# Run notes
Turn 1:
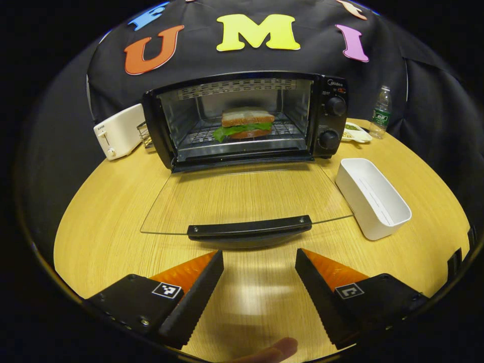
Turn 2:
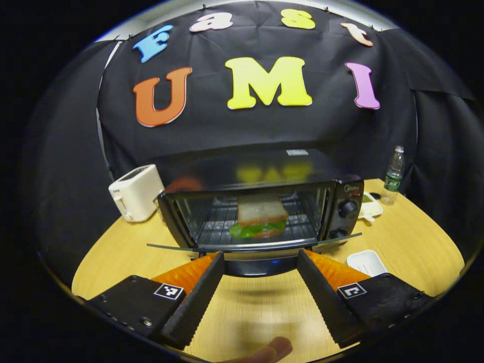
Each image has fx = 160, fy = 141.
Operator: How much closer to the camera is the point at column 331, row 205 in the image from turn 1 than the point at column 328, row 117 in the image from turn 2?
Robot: 316 mm
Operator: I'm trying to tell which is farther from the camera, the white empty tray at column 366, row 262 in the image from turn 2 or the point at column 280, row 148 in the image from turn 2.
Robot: The point at column 280, row 148 in the image from turn 2
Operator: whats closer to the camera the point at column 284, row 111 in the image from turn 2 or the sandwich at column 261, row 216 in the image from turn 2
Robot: The sandwich at column 261, row 216 in the image from turn 2
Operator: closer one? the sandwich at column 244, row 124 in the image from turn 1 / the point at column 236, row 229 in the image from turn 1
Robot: The point at column 236, row 229 in the image from turn 1
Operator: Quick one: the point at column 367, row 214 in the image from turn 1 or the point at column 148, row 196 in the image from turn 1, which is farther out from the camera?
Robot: The point at column 148, row 196 in the image from turn 1
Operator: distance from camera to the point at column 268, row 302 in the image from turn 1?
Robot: 131 mm
